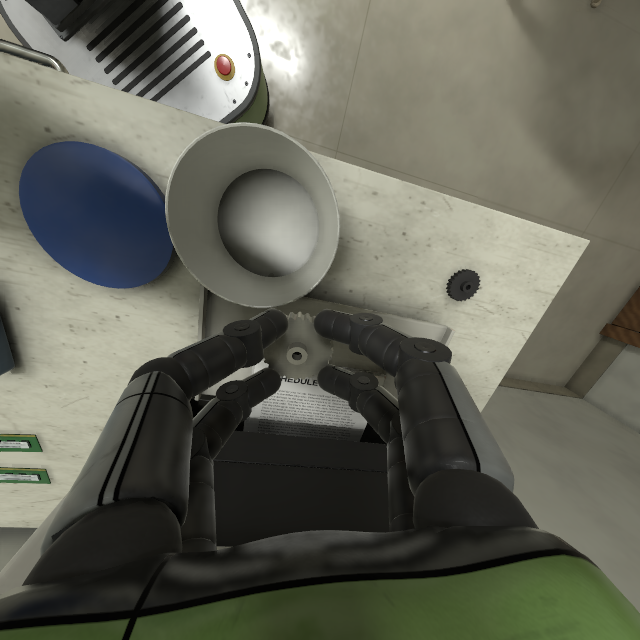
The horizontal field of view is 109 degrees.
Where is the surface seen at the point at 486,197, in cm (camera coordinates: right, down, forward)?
(69.7, -51.3, 94.7)

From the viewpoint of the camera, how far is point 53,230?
0.19 m

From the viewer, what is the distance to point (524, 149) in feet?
2.92

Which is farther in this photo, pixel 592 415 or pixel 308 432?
pixel 592 415

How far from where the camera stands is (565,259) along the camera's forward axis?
26.1 cm

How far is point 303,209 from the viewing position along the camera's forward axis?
214 mm

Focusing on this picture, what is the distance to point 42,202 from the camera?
0.18 metres

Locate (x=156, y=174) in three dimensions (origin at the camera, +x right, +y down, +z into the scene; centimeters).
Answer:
(-14.0, -12.5, 19.4)

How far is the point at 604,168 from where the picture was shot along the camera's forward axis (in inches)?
37.30

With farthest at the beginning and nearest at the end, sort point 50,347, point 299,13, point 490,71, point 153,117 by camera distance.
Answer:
point 490,71
point 299,13
point 50,347
point 153,117

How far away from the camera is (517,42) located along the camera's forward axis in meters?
0.77

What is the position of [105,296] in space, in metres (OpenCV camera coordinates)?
(-0.216, -0.024, 0.228)

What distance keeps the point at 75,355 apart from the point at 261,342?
0.28m

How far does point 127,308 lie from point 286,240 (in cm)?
18.0

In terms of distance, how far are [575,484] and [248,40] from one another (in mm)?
1536

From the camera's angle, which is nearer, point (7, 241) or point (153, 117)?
point (153, 117)

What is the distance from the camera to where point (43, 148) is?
173mm

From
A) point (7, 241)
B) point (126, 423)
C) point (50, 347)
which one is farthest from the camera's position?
point (50, 347)

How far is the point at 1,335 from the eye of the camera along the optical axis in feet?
0.74

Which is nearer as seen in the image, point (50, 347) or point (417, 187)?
point (417, 187)

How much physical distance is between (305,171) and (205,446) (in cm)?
17.7

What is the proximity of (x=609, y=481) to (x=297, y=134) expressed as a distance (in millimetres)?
1605

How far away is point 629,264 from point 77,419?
2081 mm
